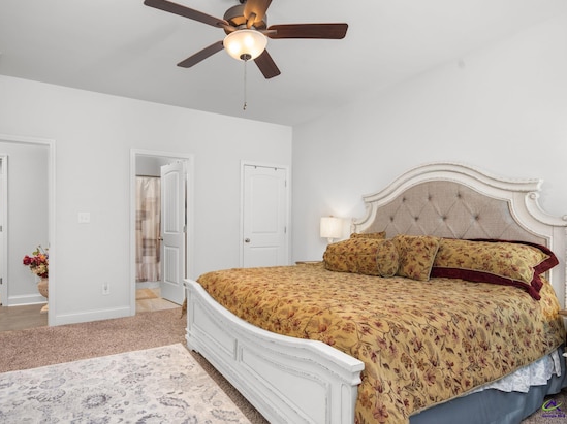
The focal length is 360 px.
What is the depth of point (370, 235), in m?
3.637
